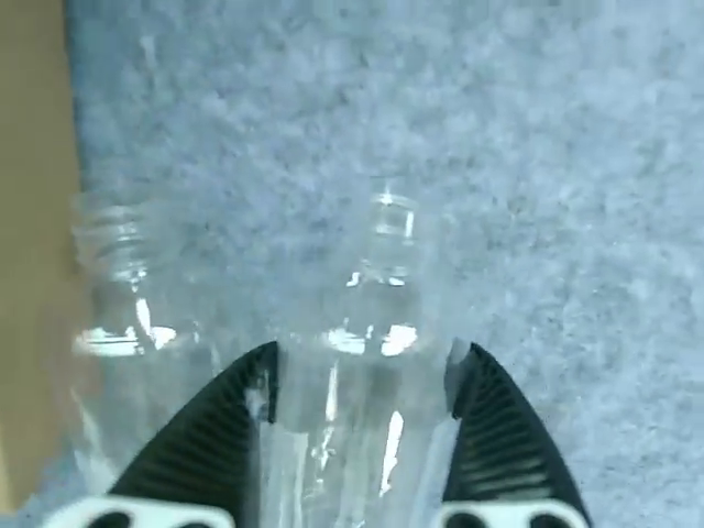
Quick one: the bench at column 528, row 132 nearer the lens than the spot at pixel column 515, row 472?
No.
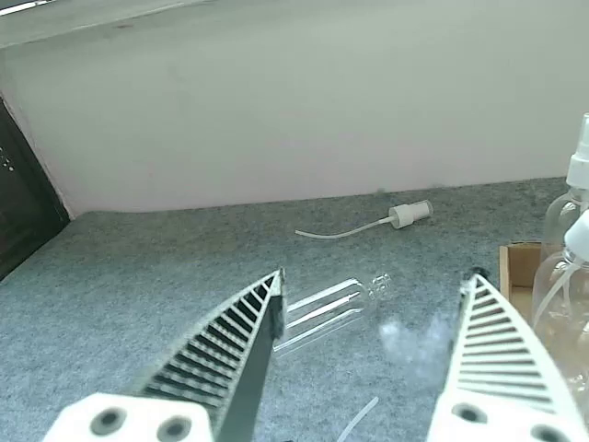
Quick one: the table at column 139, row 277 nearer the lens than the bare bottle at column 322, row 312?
No.
